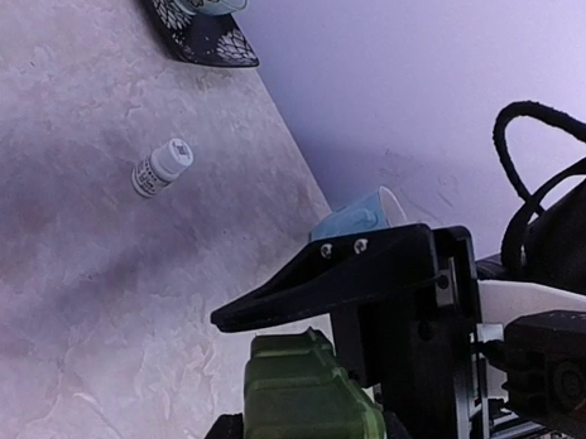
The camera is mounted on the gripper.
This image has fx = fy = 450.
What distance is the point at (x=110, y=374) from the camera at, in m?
0.261 metres
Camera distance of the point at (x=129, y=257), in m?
0.318 metres
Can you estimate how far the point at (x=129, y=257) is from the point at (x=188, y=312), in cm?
6.5 centimetres
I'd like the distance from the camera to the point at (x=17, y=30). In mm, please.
295 millimetres
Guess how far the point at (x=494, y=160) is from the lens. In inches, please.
24.9 inches
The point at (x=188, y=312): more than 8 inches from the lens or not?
yep
